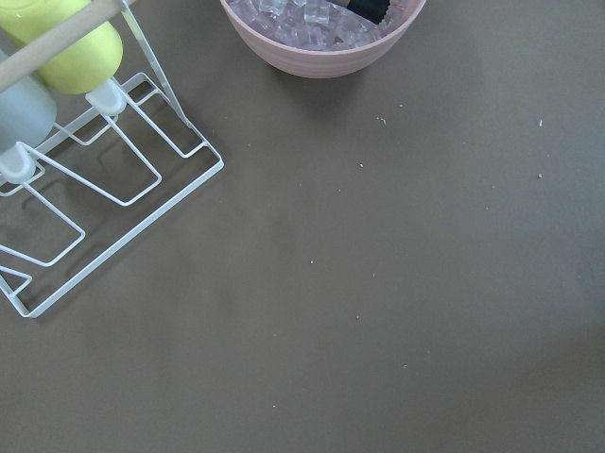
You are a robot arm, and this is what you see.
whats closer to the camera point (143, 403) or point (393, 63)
Point (143, 403).
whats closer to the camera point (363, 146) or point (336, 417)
Point (336, 417).
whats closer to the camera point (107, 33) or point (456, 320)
Point (107, 33).
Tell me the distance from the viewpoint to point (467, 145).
Around 0.449 m.
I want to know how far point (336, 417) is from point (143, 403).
Around 0.169 m.
